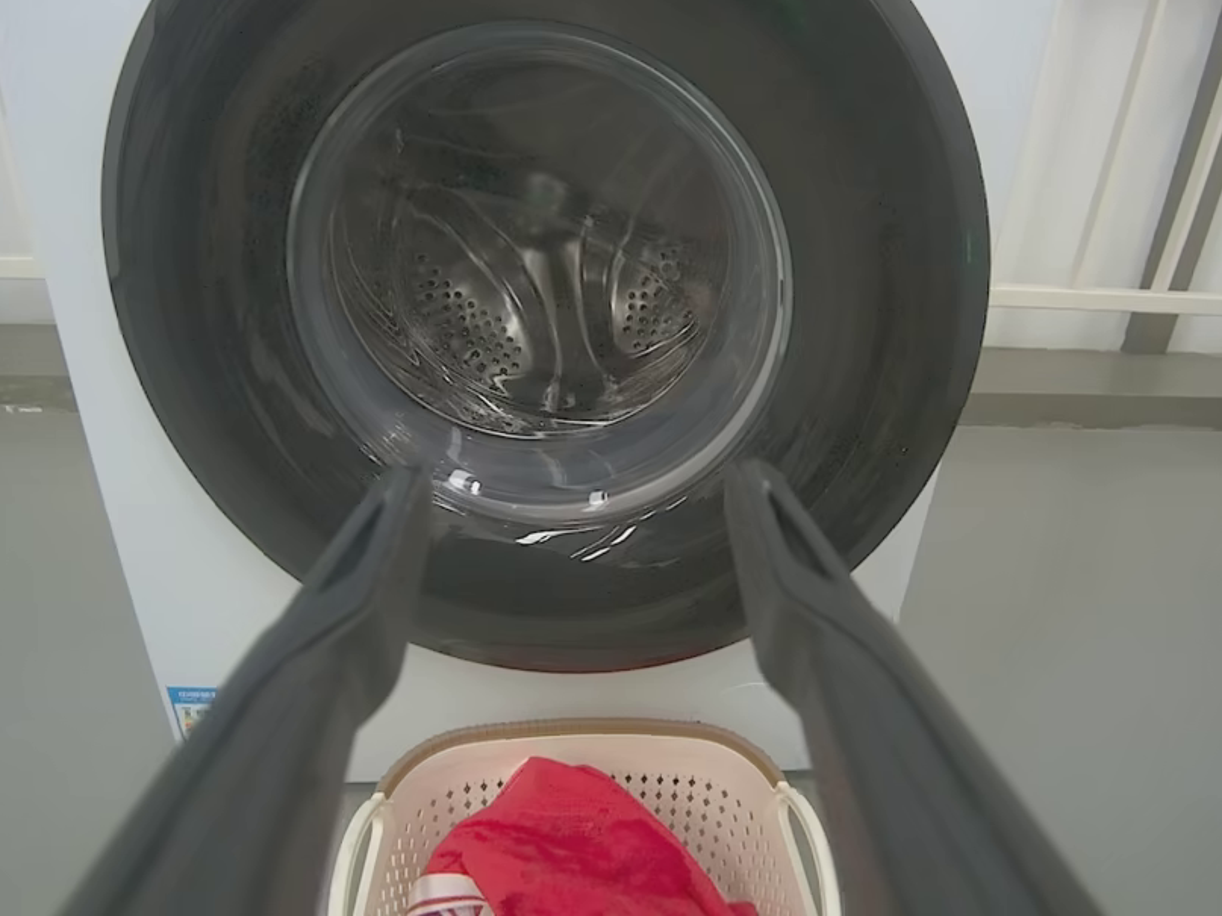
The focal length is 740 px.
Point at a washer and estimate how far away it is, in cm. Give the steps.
Pixel: (518, 111)
Opposite edges: (53, 302), (983, 302)
Apparent span = 983 − 53 = 930 px
True span ≈ 53.6 cm
Depth = focal length × true span / apparent span = 740 × 53.6 / 930 = 42.6 cm
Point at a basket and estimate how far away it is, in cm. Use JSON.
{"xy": [706, 782], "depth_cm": 55.8}
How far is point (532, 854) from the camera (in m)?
0.473
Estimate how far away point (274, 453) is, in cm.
46.0
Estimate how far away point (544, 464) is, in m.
0.536
